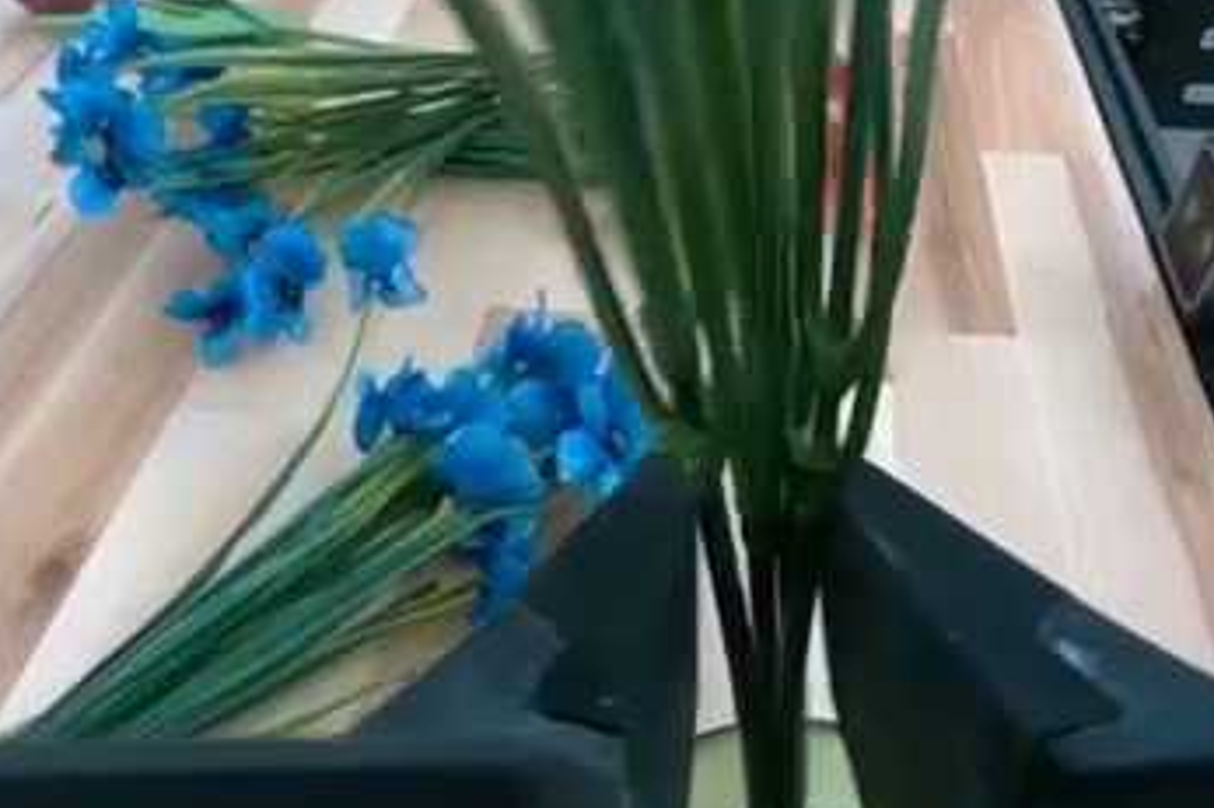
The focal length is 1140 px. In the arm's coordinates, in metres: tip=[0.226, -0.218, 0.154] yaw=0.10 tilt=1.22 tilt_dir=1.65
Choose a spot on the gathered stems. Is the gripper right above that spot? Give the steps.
Gathered stems: pixel (753, 424)
Going straight down, the gripper lands at: (756, 513)
Offset right in the picture ~ -0.002 m
Offset up in the picture ~ -0.004 m
Picture right, in the arm's axes = (cos(yaw), sin(yaw)) = (cos(0.10), sin(0.10)) = (0.995, 0.100)
Picture up, in the arm's axes = (-sin(yaw), cos(yaw)) = (-0.100, 0.995)
Move = offset right * picture right + offset up * picture up = -0.002 * (0.995, 0.100) + (-0.004) * (-0.100, 0.995) = (-0.002, -0.004) m
New position = tip + move = (0.226, -0.218) + (-0.002, -0.004) = (0.224, -0.222) m
Length of the move = sqrt((-0.002)**2 + (-0.004)**2) = 0.004 m
Lined up (within 0.02 m)? 0.004 < 0.02, so yes
